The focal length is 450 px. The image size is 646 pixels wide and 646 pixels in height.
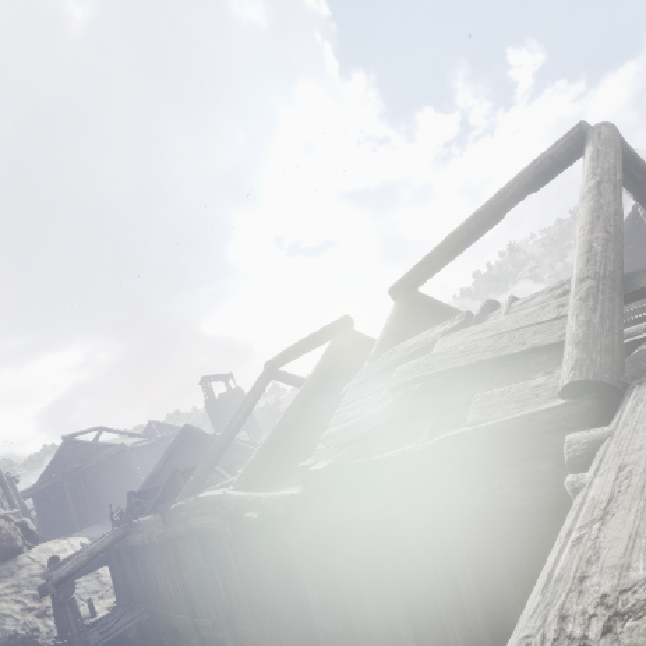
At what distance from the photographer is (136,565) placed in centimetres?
1518

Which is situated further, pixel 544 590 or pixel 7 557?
pixel 7 557

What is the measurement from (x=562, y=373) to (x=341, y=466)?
3.19 meters

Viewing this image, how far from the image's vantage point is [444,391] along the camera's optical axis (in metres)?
5.23

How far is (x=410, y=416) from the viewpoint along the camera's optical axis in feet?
18.0

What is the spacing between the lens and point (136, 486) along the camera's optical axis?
39.7 m

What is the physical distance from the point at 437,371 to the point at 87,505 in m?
43.6

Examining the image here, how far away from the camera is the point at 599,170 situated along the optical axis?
5.53 meters

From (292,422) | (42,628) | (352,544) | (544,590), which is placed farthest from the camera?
(42,628)

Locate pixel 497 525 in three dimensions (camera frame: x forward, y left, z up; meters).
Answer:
(4.04, -1.69, -1.97)

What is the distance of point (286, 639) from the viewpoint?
768 cm

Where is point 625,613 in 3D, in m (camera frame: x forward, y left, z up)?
(1.42, -1.08, -1.04)

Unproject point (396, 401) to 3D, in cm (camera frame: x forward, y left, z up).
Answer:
(585, -100, -107)

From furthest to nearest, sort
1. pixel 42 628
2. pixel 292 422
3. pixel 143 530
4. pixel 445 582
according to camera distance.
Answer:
pixel 42 628 → pixel 143 530 → pixel 292 422 → pixel 445 582

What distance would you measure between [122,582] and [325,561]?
14.6 m

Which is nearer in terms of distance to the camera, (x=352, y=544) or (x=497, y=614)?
(x=497, y=614)

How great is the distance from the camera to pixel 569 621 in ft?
5.00

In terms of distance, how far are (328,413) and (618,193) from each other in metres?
7.64

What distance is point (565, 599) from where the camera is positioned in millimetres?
1628

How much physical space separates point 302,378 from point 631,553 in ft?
49.0

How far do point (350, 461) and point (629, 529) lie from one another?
416cm

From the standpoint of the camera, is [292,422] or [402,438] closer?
[402,438]

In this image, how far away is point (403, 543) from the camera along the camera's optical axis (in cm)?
505
